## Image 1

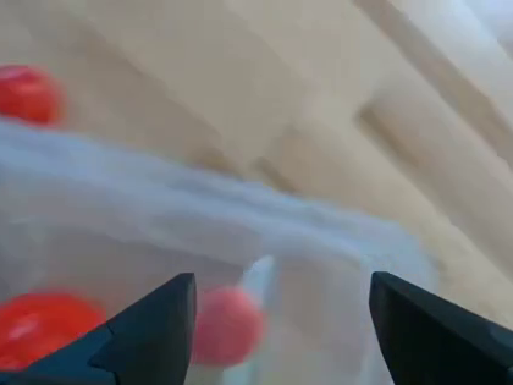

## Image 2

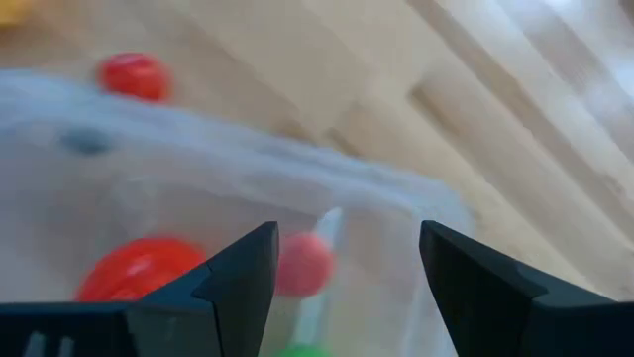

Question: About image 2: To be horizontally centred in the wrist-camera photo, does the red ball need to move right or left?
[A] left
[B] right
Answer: B

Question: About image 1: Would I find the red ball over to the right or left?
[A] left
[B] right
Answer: A

